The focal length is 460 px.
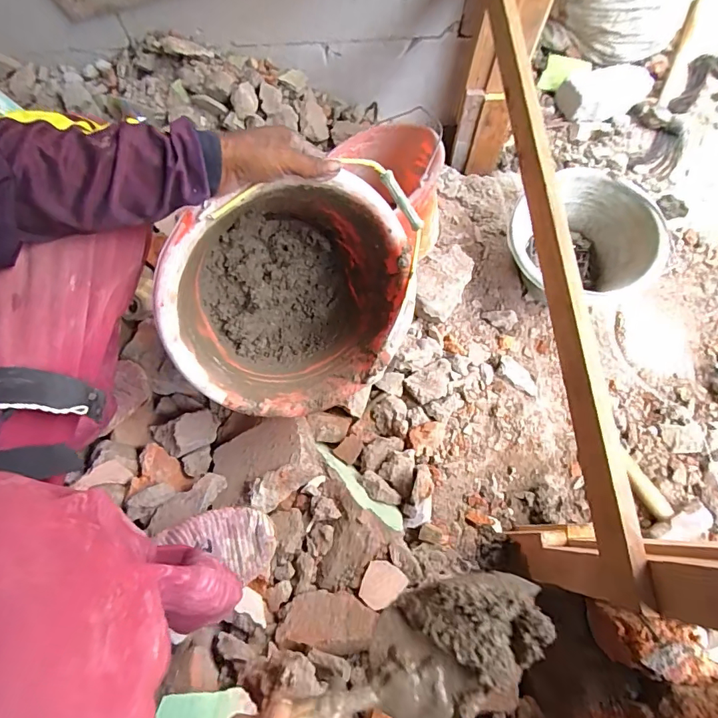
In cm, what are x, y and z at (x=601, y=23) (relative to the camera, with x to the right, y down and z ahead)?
(59.6, -82.6, 111.4)

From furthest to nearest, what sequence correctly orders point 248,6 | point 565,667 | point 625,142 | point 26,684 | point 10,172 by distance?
point 625,142, point 248,6, point 565,667, point 10,172, point 26,684

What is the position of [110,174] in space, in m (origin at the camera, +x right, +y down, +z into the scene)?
(-0.219, -0.163, 0.403)

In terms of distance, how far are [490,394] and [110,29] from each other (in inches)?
38.19

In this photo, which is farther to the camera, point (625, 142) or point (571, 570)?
point (625, 142)

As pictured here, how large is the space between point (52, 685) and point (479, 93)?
102.8cm

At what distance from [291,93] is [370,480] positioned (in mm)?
767

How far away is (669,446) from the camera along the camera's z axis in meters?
0.83

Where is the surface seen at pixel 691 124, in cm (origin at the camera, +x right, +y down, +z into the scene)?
(85.7, -60.5, 116.8)

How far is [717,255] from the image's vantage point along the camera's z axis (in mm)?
1013

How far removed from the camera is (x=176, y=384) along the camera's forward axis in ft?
2.46

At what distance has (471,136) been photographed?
984 millimetres

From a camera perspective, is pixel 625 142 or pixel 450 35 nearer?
pixel 450 35

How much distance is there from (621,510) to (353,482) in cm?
39.5

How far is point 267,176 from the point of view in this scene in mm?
449

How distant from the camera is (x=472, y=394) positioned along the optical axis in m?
0.82

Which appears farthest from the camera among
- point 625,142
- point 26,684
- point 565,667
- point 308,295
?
point 625,142

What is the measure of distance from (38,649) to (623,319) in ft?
3.40

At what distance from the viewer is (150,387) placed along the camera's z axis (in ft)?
2.42

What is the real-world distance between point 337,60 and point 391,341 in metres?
0.67

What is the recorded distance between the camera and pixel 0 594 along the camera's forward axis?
0.15 m

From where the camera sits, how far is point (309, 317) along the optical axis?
696 millimetres

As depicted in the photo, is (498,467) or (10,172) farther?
(498,467)
